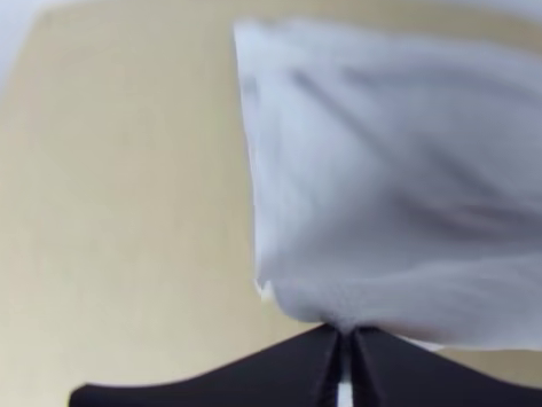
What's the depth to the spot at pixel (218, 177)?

Its depth is about 12.2in.

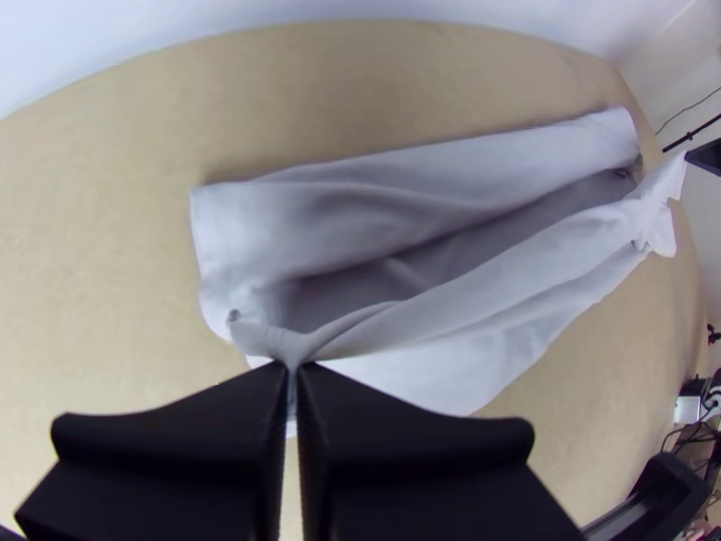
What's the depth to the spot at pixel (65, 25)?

Its depth is about 6.0in.

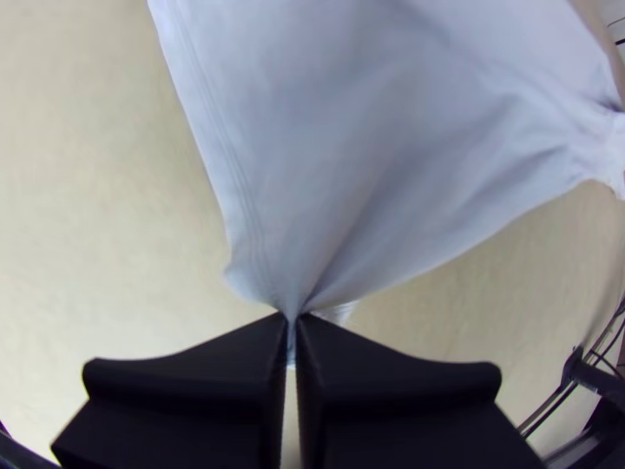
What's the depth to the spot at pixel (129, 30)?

Its depth is about 5.4in.

